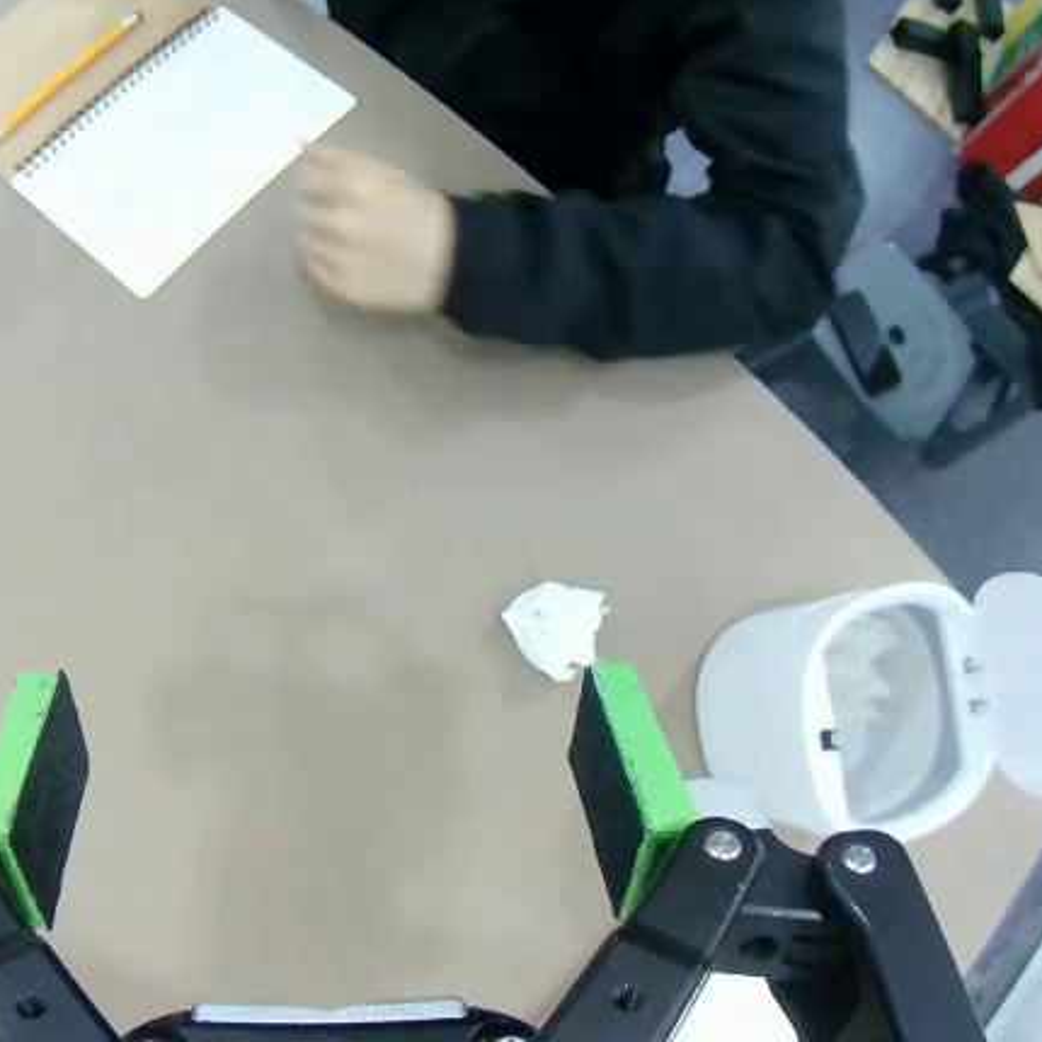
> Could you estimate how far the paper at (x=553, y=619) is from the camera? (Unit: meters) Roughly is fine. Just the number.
0.51
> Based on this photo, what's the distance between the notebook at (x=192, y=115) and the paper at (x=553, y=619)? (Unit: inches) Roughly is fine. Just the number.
16
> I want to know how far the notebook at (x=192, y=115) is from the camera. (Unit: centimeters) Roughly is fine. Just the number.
57
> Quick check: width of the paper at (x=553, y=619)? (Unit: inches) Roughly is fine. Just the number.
2
